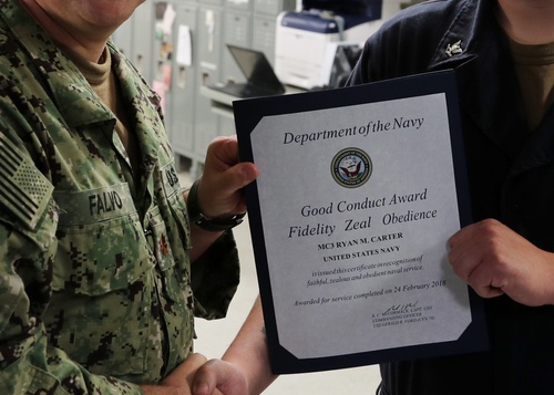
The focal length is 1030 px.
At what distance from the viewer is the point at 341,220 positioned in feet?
5.31

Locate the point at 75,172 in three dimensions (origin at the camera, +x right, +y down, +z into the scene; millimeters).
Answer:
(-283, -36, 1459)

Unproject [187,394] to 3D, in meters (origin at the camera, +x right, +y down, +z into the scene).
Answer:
(-0.14, 0.30, 1.60)

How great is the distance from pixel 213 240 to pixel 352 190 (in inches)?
16.6

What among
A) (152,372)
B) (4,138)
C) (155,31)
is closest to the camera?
(4,138)

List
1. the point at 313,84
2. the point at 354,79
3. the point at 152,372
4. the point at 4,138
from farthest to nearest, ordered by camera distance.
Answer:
the point at 313,84 > the point at 354,79 > the point at 152,372 > the point at 4,138

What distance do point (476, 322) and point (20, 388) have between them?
2.26 ft

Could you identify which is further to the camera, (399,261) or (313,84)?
(313,84)

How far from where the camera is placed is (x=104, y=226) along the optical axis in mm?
1480

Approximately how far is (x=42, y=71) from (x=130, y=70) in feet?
1.10

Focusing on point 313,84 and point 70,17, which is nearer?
point 70,17

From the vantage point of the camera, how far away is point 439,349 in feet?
5.32

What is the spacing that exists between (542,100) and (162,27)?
22.5 feet

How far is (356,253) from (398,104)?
245mm

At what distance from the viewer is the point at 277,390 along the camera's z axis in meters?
4.40

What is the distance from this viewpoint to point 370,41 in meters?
1.87

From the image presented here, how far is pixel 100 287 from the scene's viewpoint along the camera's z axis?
1476mm

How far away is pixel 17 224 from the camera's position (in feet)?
4.35

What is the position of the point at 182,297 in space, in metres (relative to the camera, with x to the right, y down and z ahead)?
(-0.15, 0.16, 1.68)

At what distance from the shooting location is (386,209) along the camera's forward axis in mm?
1607

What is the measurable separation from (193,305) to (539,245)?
590 mm

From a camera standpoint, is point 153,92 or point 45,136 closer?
point 45,136

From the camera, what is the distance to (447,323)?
1.61m
